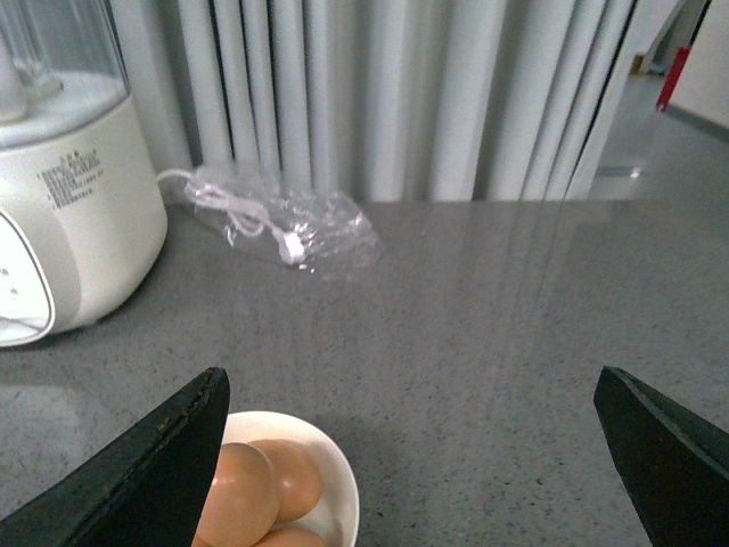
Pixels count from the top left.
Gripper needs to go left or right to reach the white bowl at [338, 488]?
Left

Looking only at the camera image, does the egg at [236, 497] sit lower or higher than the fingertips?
Lower

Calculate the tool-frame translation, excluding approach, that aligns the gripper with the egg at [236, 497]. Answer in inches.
Left 2.5 in, down 4.4 in

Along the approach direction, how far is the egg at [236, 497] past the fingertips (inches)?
1.8 in

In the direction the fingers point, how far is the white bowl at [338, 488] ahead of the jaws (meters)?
0.076 m

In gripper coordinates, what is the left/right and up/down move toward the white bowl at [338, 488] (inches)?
Left 0.9 in, down 5.8 in

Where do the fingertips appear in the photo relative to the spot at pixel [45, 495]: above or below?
Above

